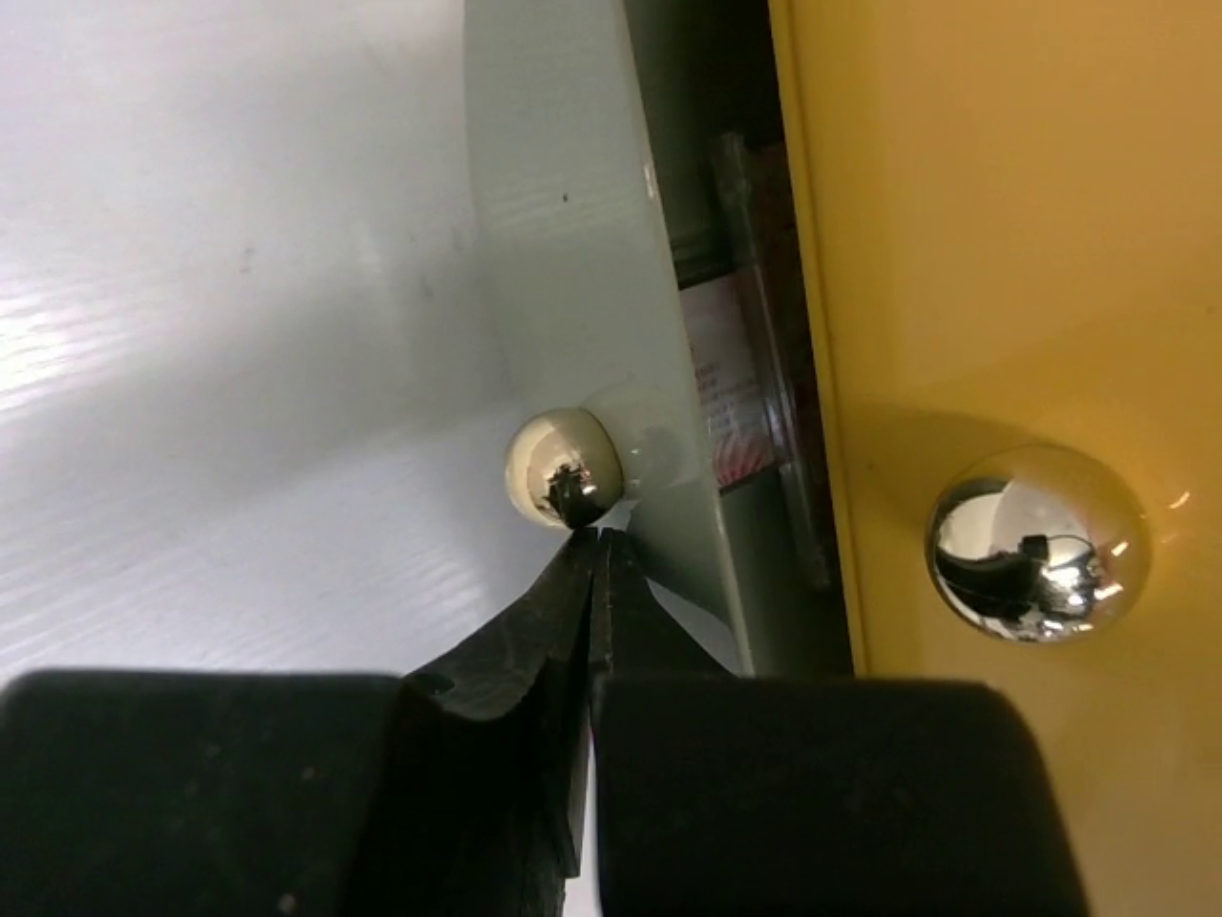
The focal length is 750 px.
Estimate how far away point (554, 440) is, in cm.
13.9
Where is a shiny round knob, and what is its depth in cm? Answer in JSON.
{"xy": [562, 467], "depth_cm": 13.7}
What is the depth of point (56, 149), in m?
0.142
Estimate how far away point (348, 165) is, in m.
0.169
